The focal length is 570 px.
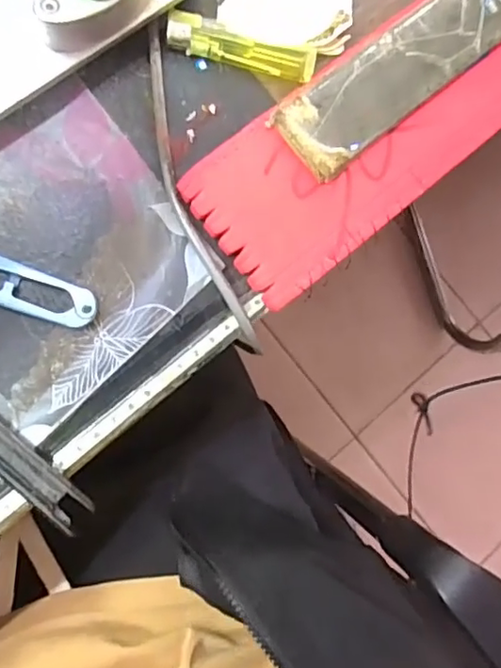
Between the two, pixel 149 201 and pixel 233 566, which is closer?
pixel 149 201

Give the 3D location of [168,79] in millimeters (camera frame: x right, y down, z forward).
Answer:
(-42, -129, 278)

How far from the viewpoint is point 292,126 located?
0.902 ft

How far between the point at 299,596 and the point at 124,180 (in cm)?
23.1

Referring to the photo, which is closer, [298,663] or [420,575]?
[298,663]

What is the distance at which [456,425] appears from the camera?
1.049 meters

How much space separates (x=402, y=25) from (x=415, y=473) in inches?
35.85

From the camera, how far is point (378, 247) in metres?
1.007

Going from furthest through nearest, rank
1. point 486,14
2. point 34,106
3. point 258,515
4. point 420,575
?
point 258,515 → point 420,575 → point 486,14 → point 34,106

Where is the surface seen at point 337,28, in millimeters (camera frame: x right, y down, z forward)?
(46, -160, 289)

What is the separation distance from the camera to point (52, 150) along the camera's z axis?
269 mm

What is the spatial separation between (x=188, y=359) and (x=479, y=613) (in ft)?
0.751

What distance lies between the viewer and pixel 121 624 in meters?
0.383

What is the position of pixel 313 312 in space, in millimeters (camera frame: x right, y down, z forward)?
(109, -40, 1016)

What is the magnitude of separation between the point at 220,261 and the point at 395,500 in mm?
822

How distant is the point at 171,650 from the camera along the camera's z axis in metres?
0.364

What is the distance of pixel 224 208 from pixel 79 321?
0.087m

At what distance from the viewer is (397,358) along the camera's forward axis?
1.030 m

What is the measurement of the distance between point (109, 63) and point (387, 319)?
822 millimetres

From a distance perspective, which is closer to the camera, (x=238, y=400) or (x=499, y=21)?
(x=499, y=21)

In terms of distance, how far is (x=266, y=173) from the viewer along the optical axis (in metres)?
0.278

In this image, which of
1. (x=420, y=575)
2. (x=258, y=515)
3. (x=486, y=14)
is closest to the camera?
(x=486, y=14)

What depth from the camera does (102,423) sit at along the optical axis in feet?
0.901
